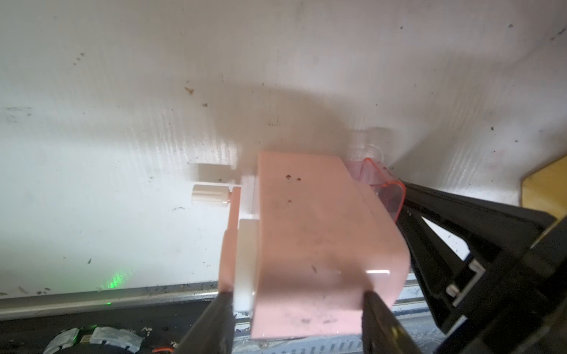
farther from viewpoint pixel (182, 287) vs pixel (105, 56): pixel (182, 287)
pixel (273, 191) observed depth (centimeters): 11.2
greater camera distance (pixel (429, 67), pixel (317, 246)): pixel (429, 67)
